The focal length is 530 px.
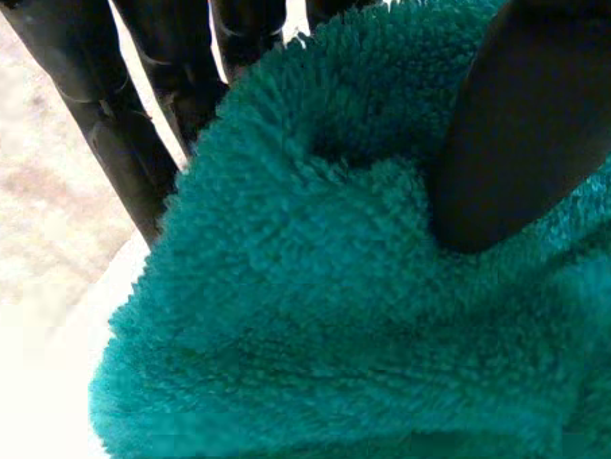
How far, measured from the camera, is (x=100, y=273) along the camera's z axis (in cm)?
54.4

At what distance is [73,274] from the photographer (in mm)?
528

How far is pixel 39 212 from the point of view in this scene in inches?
20.43

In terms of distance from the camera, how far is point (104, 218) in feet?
1.837

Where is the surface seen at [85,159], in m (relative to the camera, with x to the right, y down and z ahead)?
(-0.226, -0.071, 0.558)

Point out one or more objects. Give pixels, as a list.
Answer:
- towel [366, 385]

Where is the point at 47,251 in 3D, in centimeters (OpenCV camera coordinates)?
(-24.8, 2.2, 51.7)

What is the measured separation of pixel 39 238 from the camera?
0.515 metres

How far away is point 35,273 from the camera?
50.6cm

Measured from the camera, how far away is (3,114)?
20.30 inches

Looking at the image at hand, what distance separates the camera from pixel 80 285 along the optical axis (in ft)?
1.738
